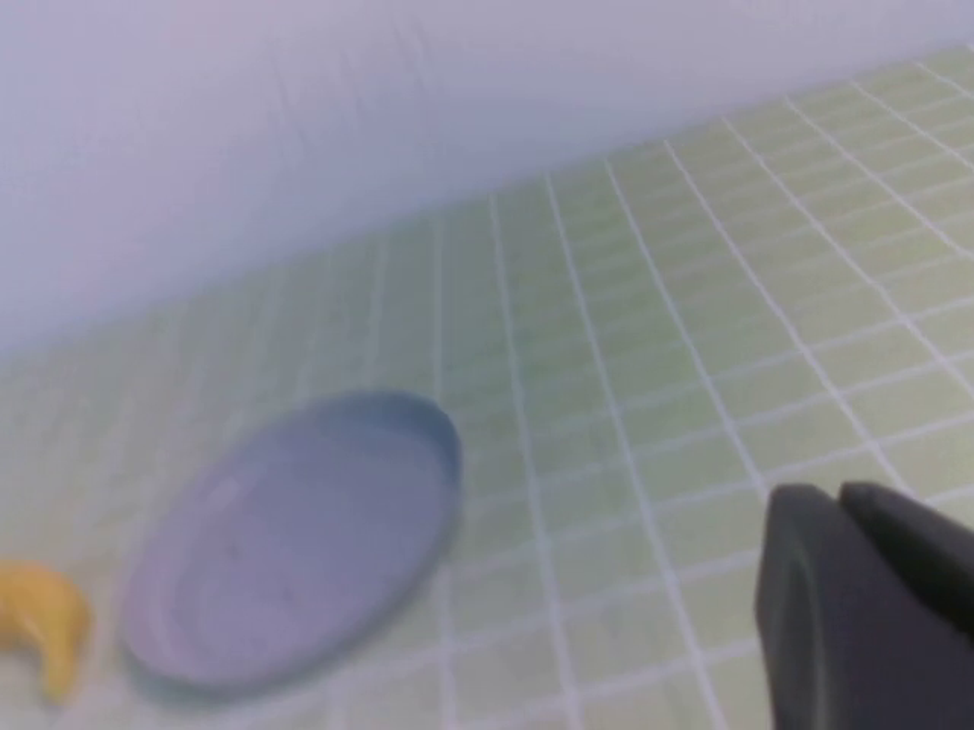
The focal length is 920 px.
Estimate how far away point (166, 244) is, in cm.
80.8
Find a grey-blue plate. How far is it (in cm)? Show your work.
Position in the image: (291, 549)
Edges: (135, 670), (450, 421)
Size in pixels = √((450 - 135)² + (670 - 421)²) = 402 px
Actual size ≈ 20.2 cm
Distance from the camera = focal length × actual size / size in pixels = 920 × 20.2 / 402 = 46.2 cm
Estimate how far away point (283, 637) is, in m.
0.424
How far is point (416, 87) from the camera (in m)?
0.745
